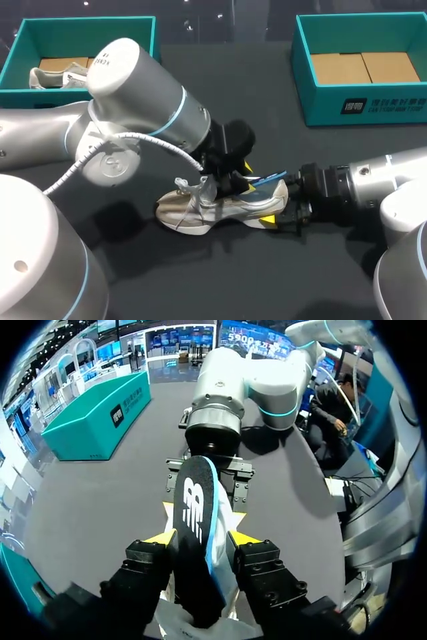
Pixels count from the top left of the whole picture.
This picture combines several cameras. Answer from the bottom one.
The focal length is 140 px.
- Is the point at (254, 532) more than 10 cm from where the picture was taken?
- Yes.
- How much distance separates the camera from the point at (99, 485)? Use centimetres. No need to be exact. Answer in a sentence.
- The estimated depth of the point at (99, 485) from the camera is 26 cm.
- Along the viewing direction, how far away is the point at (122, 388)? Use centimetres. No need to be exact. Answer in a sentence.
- Relative to the camera, the point at (122, 388) sits at a depth of 28 cm.
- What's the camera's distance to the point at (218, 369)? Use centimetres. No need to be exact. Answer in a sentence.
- Relative to the camera, the point at (218, 369) sits at a depth of 20 cm.
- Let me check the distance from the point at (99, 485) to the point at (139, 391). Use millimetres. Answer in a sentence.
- The distance separating the point at (99, 485) and the point at (139, 391) is roughly 355 mm.
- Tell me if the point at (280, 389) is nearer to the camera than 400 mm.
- Yes.
